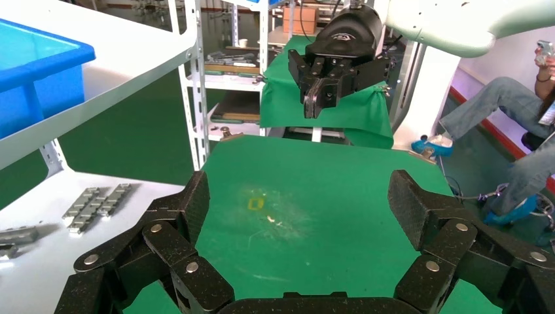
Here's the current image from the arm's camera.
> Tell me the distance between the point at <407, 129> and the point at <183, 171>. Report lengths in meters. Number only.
1.547
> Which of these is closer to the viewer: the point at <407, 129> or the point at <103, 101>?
point at <103, 101>
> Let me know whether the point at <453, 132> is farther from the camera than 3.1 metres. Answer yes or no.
No
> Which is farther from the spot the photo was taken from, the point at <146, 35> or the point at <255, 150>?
point at <255, 150>
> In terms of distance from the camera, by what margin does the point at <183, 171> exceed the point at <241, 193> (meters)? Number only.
1.250
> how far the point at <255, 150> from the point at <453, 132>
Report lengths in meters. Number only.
1.567
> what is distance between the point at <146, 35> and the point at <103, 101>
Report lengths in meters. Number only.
0.248
